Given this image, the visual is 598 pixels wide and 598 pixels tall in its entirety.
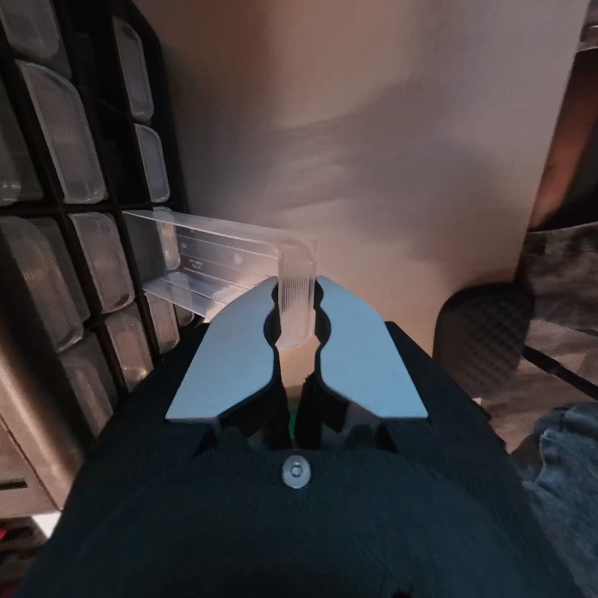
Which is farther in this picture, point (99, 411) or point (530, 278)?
point (530, 278)

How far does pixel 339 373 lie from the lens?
7.4cm

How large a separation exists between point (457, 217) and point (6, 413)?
15.25 inches

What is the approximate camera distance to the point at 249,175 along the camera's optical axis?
0.863ft

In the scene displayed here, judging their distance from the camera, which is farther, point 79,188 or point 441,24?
point 441,24

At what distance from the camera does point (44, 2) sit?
0.10 m

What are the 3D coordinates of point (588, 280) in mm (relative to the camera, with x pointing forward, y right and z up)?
(315, 364, 23)

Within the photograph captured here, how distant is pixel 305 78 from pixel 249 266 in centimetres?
20.1

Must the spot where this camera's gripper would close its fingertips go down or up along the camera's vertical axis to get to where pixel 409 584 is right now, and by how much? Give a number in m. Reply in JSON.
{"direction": "down", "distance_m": 0.052}

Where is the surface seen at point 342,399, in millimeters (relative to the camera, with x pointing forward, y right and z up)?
(67, 12, -27)

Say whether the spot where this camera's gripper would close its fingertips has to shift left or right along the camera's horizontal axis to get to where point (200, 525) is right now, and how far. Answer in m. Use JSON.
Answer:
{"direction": "left", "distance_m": 0.016}

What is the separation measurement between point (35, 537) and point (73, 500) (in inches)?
99.51

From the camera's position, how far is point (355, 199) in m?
0.28

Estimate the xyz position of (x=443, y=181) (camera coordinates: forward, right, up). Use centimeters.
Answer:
(28.2, 16.3, 13.2)

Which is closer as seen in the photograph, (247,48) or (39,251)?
(39,251)

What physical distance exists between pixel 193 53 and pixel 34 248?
236mm

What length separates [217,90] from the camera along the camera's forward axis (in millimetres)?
234

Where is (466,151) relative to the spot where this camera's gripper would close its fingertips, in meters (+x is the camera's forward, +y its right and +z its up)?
(0.129, 0.183, 0.151)

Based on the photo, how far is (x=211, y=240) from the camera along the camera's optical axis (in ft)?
0.61

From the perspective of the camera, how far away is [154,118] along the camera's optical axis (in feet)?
0.72

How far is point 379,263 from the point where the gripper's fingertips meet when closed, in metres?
0.20

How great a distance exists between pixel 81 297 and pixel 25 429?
2.47 inches

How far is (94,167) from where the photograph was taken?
12.9cm

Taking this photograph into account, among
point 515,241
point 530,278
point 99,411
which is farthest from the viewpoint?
point 530,278

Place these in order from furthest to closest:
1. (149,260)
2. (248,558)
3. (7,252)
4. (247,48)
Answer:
1. (247,48)
2. (149,260)
3. (7,252)
4. (248,558)

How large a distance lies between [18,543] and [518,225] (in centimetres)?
274.8

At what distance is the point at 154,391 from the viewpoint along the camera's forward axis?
69mm
